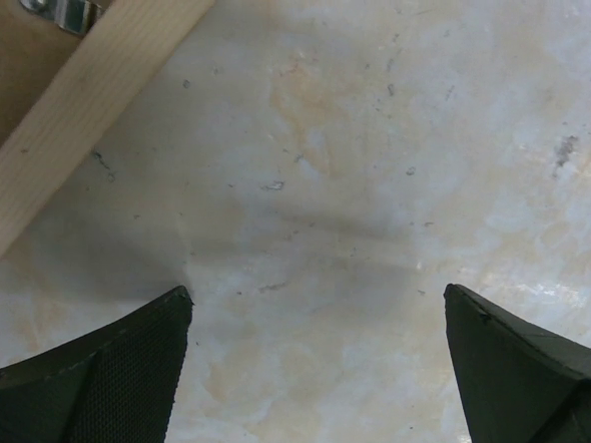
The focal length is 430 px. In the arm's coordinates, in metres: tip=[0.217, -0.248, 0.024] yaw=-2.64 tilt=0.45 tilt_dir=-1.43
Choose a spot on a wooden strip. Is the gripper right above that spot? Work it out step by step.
Wooden strip: pixel (120, 55)
Where the gripper would land: (312, 278)
Offset right in the picture: about -0.050 m
Offset up in the picture: about 0.077 m
Picture right, in the arm's axes = (cos(yaw), sin(yaw)) = (cos(-2.64), sin(-2.64)) = (-0.877, -0.481)
Picture up, in the arm's axes = (-sin(yaw), cos(yaw)) = (0.481, -0.877)
Move = offset right * picture right + offset up * picture up = -0.050 * (-0.877, -0.481) + 0.077 * (0.481, -0.877) = (0.081, -0.043) m
New position = tip + move = (0.217, -0.248) + (0.081, -0.043) = (0.298, -0.291) m
Distance to move = sqrt(0.081^2 + (-0.043)^2) = 0.092 m
Lined up (within 0.02 m)? 0.092 >= 0.02, so no
